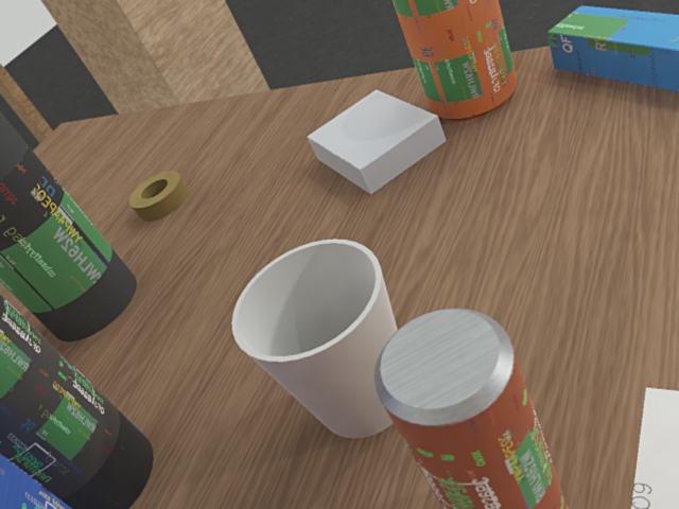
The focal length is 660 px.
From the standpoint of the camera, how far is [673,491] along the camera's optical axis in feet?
1.006

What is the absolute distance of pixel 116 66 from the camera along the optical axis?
5.993ft

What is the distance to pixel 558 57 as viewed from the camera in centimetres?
59.3

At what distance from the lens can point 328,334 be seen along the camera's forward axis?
1.388ft

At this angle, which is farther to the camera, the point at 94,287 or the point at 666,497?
the point at 94,287

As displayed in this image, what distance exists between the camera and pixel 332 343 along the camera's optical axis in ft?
1.068

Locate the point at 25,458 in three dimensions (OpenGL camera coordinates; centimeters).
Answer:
(-17.5, -11.4, -37.0)

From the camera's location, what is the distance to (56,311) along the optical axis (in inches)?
21.94

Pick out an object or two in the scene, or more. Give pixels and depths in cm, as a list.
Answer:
- box [377, 140]: 57.8 cm
- cup [313, 316]: 41.4 cm
- can [467, 413]: 22.5 cm

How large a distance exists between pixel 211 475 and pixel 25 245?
0.242 m

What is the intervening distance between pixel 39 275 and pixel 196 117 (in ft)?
1.213

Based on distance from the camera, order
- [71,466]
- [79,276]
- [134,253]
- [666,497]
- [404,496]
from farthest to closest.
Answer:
[134,253] > [79,276] > [71,466] > [404,496] > [666,497]

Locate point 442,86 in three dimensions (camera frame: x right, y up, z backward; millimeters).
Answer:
(90, 147, -578)

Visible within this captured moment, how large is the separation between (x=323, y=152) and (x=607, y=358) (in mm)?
336

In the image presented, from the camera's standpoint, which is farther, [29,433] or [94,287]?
[94,287]

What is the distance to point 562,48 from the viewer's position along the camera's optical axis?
0.581 metres

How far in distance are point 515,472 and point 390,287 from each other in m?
0.236

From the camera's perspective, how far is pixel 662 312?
37.8 cm
